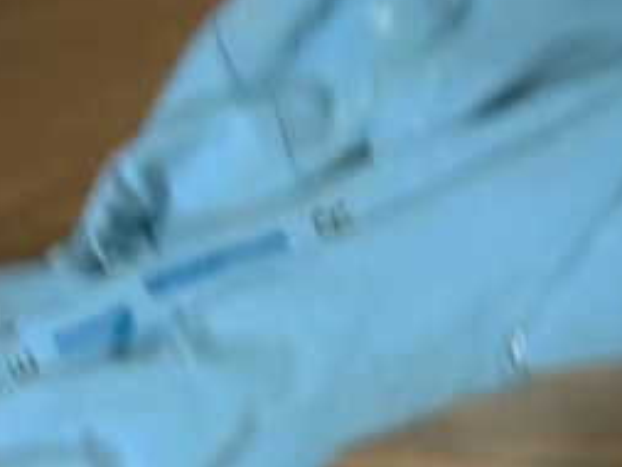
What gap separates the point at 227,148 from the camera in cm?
34.1

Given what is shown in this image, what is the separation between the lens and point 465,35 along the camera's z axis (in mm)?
302

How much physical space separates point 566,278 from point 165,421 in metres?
0.174

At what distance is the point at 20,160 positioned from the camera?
38.6 centimetres

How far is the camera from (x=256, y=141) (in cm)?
33.5

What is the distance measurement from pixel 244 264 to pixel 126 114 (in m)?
0.088

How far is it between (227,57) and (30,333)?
0.148m

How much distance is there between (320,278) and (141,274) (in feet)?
0.263

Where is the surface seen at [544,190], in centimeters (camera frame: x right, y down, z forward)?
(8.5, -1.6, 28.3)

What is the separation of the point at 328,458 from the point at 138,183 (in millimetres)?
139

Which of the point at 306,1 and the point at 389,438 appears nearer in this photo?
the point at 389,438

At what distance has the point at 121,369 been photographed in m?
0.350

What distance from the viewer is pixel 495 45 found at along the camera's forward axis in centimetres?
29.7

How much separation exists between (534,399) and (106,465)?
0.184 meters

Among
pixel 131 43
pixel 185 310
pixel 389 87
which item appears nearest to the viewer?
pixel 389 87

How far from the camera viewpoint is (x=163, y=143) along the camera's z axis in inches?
13.89

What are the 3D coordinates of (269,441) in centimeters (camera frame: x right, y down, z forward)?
(-1.6, 8.2, 31.9)

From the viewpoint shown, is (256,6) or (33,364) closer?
(256,6)

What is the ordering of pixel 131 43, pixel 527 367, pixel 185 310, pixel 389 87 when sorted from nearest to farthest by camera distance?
pixel 527 367, pixel 389 87, pixel 185 310, pixel 131 43

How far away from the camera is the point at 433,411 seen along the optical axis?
0.955ft

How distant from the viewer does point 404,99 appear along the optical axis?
31.0 cm

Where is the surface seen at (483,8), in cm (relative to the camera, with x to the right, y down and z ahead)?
(6.6, -8.5, 30.1)

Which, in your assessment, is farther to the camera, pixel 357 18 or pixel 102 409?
pixel 102 409
